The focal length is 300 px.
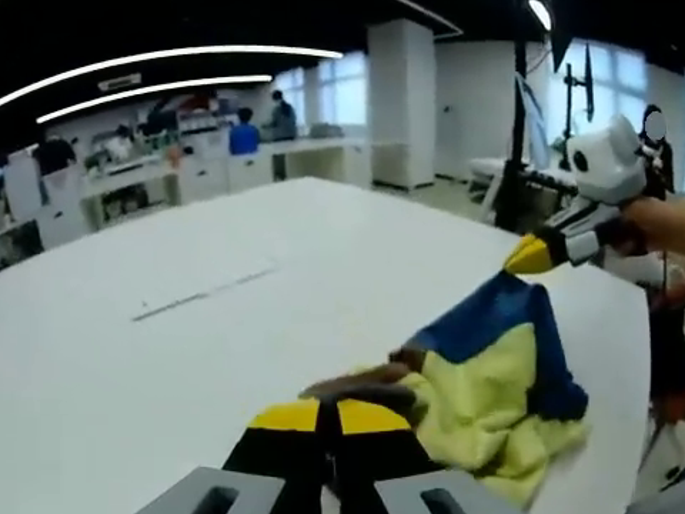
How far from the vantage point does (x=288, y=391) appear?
0.865 feet

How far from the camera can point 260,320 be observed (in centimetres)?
36.8

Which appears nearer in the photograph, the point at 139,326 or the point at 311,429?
the point at 311,429

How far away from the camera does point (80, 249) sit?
61.7 centimetres

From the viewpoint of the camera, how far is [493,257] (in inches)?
20.43

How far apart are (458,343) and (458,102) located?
4.747m

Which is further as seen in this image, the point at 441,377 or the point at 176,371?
the point at 176,371

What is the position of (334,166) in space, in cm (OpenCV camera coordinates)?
(-7.4, -92.4, 299.6)

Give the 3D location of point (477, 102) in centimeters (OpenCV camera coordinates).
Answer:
(200.9, -229.5, 374.0)

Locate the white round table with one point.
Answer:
(72, 377)

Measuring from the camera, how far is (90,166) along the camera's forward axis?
3.520 m

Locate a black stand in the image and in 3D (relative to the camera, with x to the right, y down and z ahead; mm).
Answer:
(517, 149), at (503, -313, 726)

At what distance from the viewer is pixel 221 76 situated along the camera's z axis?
15.453ft

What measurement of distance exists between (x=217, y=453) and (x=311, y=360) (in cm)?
13.9

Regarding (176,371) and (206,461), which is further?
(176,371)

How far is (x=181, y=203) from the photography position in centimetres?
204.5

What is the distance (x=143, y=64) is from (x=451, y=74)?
16.480 ft

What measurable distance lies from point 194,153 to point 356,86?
3.285 metres

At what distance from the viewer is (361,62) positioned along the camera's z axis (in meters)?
4.161
